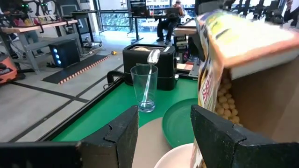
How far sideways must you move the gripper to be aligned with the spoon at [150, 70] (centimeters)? 1.3 cm left
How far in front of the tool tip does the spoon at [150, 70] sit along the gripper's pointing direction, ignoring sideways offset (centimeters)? approx. 39.7 cm
